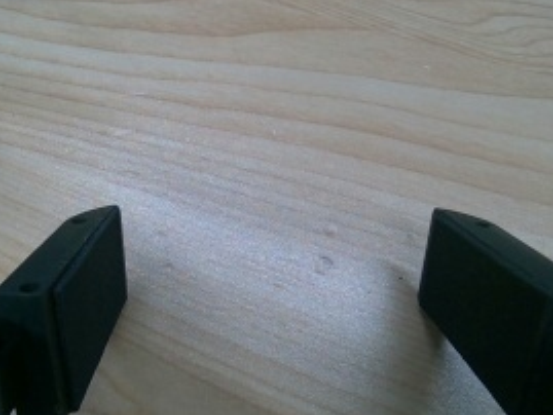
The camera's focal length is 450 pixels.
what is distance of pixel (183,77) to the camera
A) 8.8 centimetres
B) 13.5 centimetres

B

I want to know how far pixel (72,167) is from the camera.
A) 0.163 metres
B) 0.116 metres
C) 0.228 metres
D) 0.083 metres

B

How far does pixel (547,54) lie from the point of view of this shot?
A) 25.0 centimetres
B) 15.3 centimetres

B

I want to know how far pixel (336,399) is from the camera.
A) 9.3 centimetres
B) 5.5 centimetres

A

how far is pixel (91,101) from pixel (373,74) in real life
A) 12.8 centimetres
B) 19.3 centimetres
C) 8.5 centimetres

C

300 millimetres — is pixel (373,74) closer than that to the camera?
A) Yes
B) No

A

